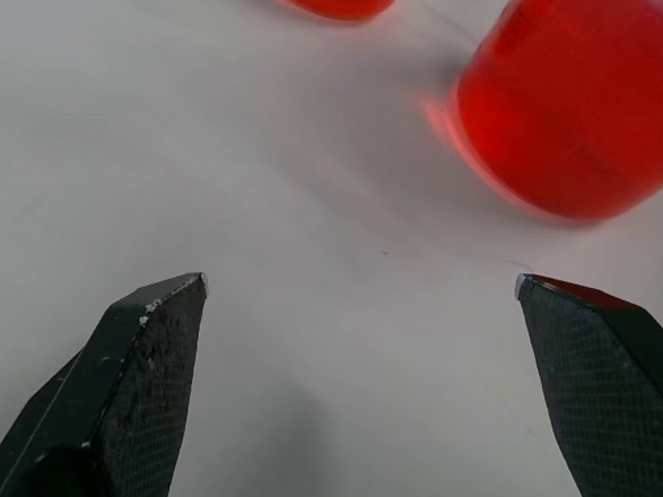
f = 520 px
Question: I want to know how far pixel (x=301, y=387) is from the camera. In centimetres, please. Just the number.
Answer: 12.1

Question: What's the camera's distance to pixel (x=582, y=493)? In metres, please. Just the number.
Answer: 0.079

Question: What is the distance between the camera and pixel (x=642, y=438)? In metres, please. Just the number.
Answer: 0.065

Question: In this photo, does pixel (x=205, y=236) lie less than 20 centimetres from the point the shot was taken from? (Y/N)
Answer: Y

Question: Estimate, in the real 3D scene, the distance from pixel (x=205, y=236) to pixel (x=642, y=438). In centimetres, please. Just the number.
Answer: 10.3

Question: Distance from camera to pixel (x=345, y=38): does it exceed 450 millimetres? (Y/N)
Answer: N

